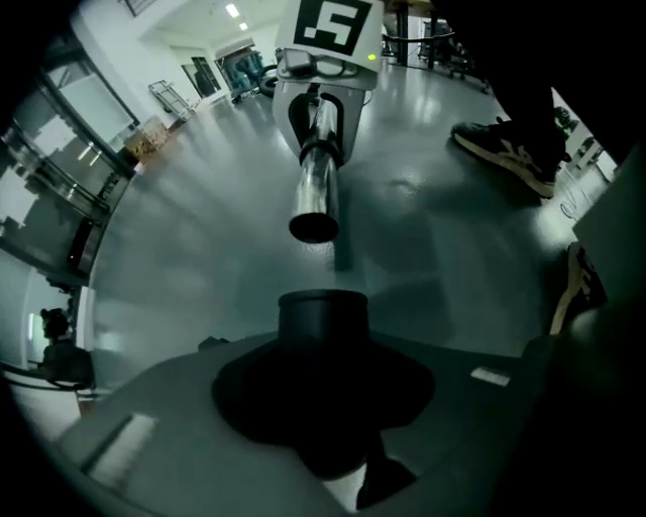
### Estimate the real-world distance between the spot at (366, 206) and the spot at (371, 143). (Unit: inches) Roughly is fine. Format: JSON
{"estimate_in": 7}

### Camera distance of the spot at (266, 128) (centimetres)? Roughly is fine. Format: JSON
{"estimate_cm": 41}

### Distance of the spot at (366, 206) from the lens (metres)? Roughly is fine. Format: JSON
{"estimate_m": 0.22}

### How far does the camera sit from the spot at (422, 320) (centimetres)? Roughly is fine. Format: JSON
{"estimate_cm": 15}

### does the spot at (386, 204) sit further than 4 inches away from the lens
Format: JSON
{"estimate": true}

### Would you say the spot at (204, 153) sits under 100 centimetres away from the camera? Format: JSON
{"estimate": true}

